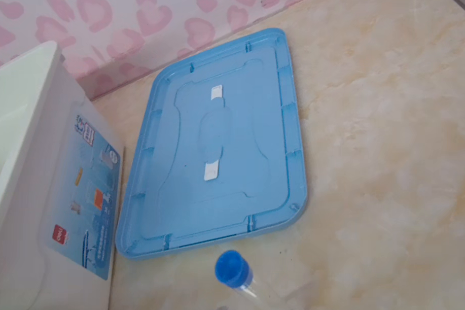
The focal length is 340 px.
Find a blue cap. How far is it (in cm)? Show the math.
Position in the image: (234, 273)
Endpoints: (220, 256), (244, 285)
Span in the image = √((244 - 220)² + (285 - 256)²) = 38 px
Actual span ≈ 1.8 cm
Depth = focal length × actual span / span in the image = 340 × 1.8 / 38 = 16.1 cm
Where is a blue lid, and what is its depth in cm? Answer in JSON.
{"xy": [217, 182], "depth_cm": 42.4}
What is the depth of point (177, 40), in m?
0.657
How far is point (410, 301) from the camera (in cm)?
28.3
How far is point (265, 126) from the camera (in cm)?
44.7
